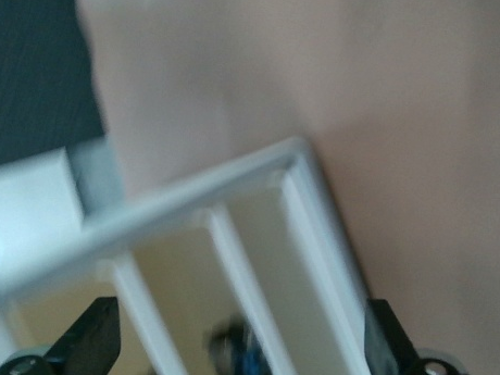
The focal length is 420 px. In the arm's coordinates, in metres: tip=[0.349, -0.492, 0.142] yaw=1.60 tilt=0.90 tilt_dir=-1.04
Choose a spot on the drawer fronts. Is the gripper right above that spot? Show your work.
Drawer fronts: pixel (244, 257)
Spot straight below the gripper: (431, 189)
Gap right in the picture ≈ -0.085 m
Gap up in the picture ≈ -0.058 m
Picture right, in the arm's axes = (cos(yaw), sin(yaw)) = (cos(1.60), sin(1.60)) = (-0.029, 1.000)
Picture up, in the arm's axes = (-sin(yaw), cos(yaw)) = (-1.000, -0.029)
Move = gap right × picture right + gap up × picture up = -0.085 × (-0.029, 1.000) + (-0.058) × (-1.000, -0.029) = (0.060, -0.083) m
New position = tip + move = (0.349, -0.492) + (0.060, -0.083) = (0.409, -0.575) m
Distance to move = √(0.060² + (-0.083)²) = 0.102 m
Lined up (within 0.02 m)? 0.102 ≥ 0.02, so no
